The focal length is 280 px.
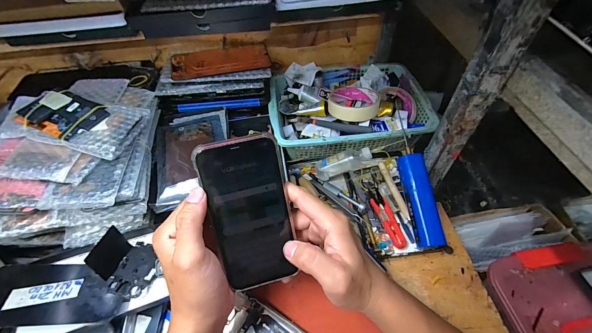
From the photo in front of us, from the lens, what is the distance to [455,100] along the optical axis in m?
0.321

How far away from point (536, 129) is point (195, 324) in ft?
1.167

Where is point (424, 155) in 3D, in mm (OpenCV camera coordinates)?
(187, -16, 403)

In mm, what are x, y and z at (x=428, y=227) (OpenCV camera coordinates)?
(179, 82, 374)

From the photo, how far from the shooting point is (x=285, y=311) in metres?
0.347

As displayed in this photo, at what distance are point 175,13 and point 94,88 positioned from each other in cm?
16.7

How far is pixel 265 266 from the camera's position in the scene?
0.931 feet

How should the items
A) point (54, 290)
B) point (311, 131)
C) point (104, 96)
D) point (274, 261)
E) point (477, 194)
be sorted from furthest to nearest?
point (477, 194), point (311, 131), point (104, 96), point (54, 290), point (274, 261)

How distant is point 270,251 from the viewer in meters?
0.282

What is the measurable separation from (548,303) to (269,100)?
1.653ft

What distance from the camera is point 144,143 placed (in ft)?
1.272

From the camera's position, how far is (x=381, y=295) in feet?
0.867

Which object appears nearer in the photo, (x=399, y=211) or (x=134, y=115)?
(x=134, y=115)

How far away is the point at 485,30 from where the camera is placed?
0.868 ft

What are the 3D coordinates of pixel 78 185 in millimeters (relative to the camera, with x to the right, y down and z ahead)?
(-250, 21, 318)

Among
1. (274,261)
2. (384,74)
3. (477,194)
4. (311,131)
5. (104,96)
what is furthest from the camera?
(477,194)

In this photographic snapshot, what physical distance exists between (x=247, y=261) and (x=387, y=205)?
0.244 metres

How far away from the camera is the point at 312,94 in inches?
20.29

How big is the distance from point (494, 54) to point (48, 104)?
19.75 inches

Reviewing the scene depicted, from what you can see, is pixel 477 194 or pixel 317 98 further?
pixel 477 194

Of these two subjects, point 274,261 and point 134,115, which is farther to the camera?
point 134,115

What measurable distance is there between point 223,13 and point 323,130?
233 mm

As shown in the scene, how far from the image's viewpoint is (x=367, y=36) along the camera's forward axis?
0.498 metres
